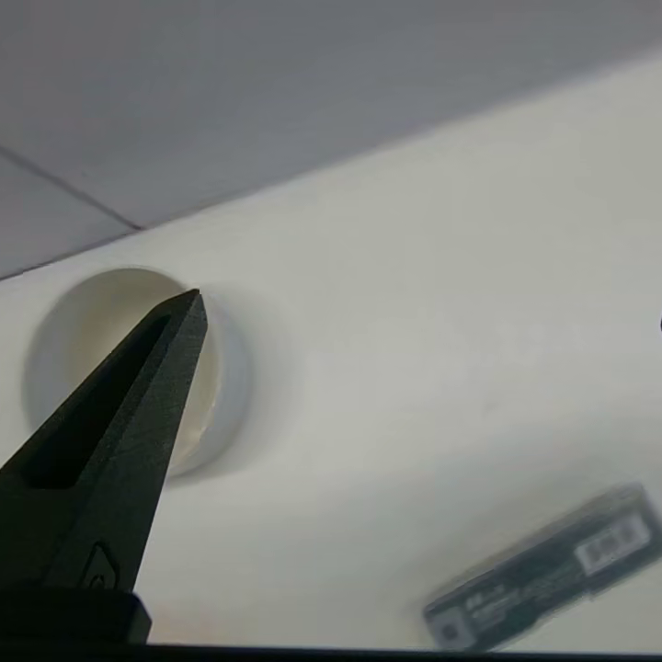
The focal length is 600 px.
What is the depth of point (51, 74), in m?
0.25
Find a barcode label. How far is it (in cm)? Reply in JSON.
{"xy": [622, 539], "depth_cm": 28.7}
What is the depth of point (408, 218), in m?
0.36
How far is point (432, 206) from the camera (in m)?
0.36
